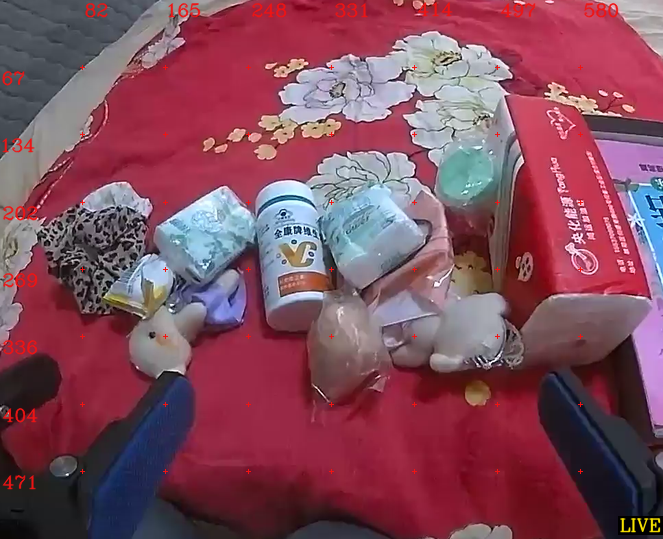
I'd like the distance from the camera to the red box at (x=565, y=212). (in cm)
20.7
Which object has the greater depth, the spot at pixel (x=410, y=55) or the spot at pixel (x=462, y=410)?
spot at pixel (x=410, y=55)
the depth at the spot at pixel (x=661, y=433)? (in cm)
17.9
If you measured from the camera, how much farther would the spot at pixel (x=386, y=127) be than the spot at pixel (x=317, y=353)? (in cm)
16.2
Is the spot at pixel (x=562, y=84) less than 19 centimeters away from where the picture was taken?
No.
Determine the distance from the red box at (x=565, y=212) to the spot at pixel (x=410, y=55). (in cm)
36.9
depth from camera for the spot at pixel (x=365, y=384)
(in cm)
22.9
